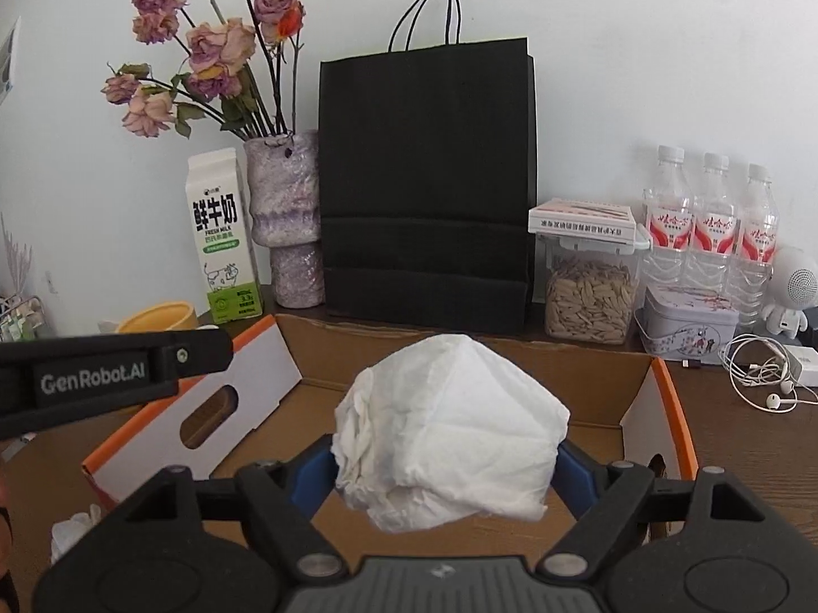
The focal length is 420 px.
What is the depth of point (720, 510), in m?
0.073
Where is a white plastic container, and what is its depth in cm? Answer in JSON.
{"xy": [683, 321], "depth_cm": 38.9}
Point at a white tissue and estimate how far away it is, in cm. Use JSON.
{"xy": [448, 433], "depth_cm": 11.2}
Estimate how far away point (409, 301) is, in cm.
49.8
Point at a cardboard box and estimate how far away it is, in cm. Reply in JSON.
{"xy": [619, 398], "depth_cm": 30.1}
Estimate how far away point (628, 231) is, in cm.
33.4
